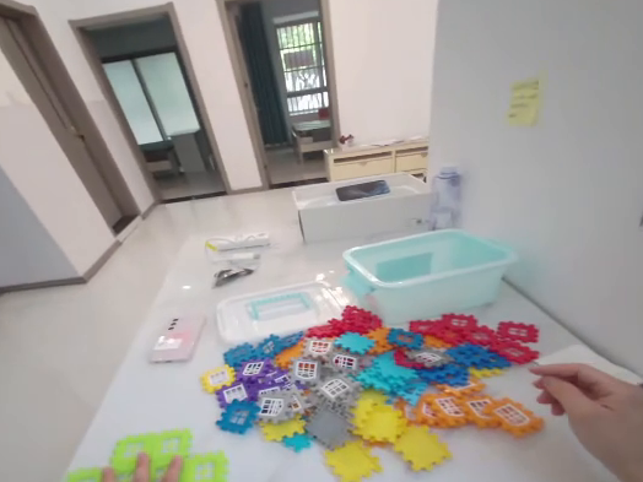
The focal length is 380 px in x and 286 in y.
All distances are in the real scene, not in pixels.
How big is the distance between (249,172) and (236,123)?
2.007 feet

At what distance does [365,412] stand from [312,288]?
14.76 inches

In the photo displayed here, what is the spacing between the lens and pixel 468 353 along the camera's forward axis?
53.0 centimetres

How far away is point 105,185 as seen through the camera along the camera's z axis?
3.719m

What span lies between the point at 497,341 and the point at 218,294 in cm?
52.6

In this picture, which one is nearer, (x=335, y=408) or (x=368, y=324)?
(x=335, y=408)

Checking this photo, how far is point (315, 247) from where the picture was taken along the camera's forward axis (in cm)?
101.8

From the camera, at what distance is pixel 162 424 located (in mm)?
452

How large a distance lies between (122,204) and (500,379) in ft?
14.097

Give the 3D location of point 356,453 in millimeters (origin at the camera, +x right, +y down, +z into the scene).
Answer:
(41, 310, 381)

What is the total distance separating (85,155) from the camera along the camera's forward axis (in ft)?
11.032

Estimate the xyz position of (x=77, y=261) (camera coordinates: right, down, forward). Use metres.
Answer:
(-1.820, 0.187, 2.675)

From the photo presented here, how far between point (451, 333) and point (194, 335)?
17.03 inches

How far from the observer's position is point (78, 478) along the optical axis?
1.215ft

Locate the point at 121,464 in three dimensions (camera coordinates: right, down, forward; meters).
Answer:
(-0.239, 0.352, 0.381)

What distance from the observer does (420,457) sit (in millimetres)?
373

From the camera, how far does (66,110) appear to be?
318.0 centimetres

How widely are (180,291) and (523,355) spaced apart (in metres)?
0.671

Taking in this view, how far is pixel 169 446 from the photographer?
0.410 meters
